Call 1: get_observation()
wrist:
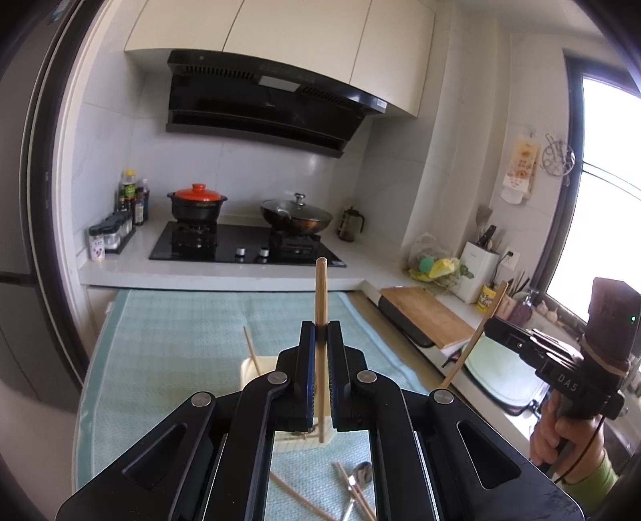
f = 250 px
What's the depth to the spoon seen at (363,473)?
approximately 30.4 cm
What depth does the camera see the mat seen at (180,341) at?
approximately 51.3 cm
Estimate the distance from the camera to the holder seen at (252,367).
approximately 37.6 cm
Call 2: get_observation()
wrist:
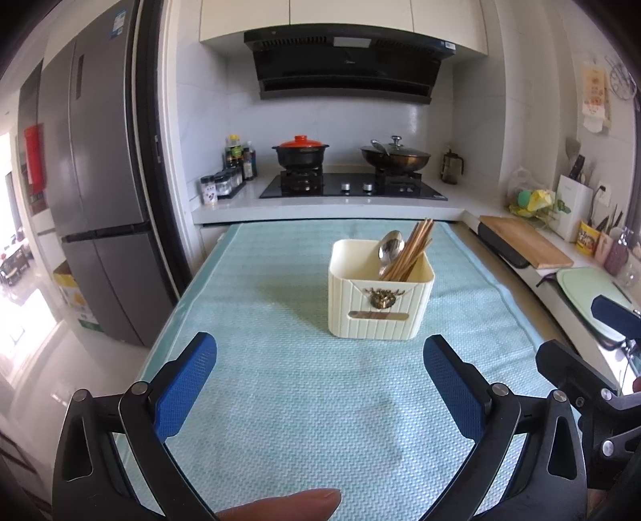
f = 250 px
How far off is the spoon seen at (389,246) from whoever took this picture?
approximately 43.3 cm
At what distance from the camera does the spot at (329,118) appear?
approximately 116.9 cm
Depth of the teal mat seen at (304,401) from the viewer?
approximately 31.5 cm
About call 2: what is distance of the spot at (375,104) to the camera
approximately 111.7 cm
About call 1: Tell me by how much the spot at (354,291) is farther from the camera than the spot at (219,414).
approximately 91.4 cm
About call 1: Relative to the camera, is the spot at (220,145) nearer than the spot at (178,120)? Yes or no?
no
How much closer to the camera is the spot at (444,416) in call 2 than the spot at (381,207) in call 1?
94.8 cm
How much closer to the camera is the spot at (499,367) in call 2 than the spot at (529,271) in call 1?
45.6 cm
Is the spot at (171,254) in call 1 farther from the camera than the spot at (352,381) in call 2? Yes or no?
yes
